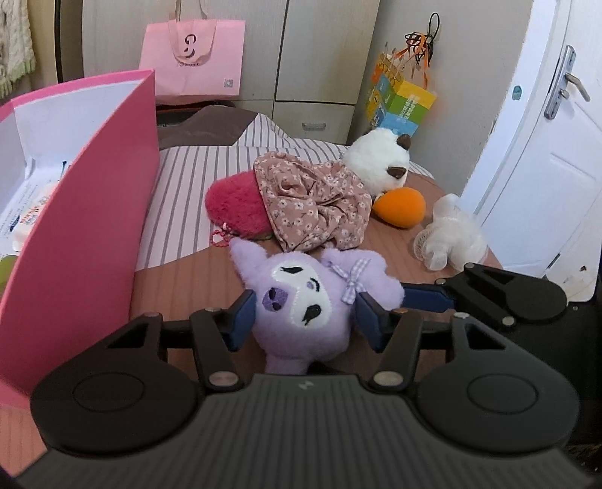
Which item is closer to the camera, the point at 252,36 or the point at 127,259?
the point at 127,259

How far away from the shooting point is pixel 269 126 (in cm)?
47.5

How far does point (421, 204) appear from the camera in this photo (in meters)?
0.254

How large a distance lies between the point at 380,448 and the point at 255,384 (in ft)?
0.105

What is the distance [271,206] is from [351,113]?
104.5 cm

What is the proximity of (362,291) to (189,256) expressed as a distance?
134 millimetres

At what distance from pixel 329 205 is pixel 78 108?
0.951ft

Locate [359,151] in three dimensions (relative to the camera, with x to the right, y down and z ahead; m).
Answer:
(0.056, -0.081, 0.270)

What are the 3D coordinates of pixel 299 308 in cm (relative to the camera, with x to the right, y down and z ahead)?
(-0.2, 3.8, 13.6)

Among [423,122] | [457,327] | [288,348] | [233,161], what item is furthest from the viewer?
[423,122]

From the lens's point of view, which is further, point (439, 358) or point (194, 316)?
point (439, 358)

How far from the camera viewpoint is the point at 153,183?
0.257 metres

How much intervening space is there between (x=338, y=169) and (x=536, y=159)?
2.249 feet

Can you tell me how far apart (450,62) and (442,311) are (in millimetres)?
709

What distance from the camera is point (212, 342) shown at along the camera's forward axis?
3.04 inches

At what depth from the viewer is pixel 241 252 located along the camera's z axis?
0.178 meters

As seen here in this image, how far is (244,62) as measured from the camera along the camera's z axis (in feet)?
2.680

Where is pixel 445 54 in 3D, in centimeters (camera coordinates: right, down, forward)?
(38.4, -48.2, 57.5)

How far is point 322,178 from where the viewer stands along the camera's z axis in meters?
0.223

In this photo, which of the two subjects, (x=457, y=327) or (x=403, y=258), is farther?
(x=403, y=258)

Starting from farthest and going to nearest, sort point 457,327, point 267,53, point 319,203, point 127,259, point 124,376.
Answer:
point 267,53
point 319,203
point 127,259
point 457,327
point 124,376

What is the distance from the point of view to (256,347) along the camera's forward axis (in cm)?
16.1

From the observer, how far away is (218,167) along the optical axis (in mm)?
297
